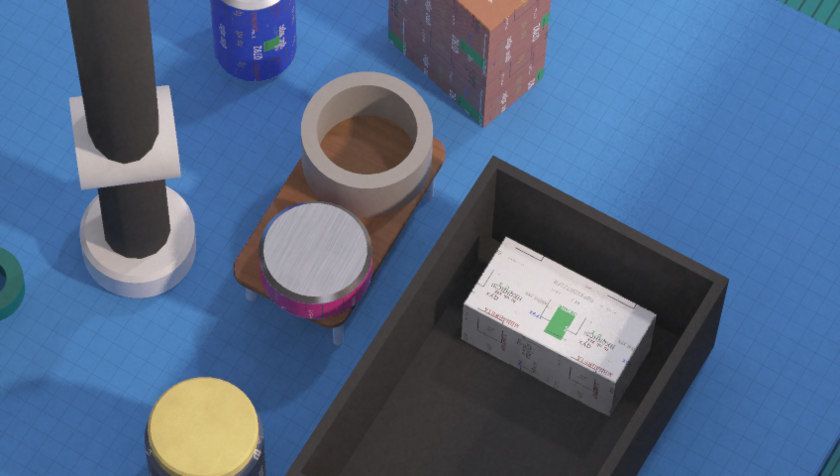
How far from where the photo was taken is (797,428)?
2.607 metres

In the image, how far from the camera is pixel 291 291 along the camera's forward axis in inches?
100.11

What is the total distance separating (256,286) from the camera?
2.583 meters

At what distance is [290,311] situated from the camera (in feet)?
8.416

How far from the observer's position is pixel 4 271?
2.637 metres

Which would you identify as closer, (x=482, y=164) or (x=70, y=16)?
(x=70, y=16)

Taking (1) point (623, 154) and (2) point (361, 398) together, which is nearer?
(2) point (361, 398)

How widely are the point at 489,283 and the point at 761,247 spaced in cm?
23.3

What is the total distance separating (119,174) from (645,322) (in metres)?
0.410

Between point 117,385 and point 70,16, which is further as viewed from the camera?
point 117,385

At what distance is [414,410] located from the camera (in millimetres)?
2605

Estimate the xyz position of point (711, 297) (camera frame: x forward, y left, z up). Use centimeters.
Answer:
(252.1, -21.4, -4.4)

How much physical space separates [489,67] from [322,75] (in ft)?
0.547

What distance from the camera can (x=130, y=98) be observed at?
2319 mm

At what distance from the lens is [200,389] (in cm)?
249.4

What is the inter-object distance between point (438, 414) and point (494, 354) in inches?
2.53

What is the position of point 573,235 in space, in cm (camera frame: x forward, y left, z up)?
(258.9, -11.5, 0.2)
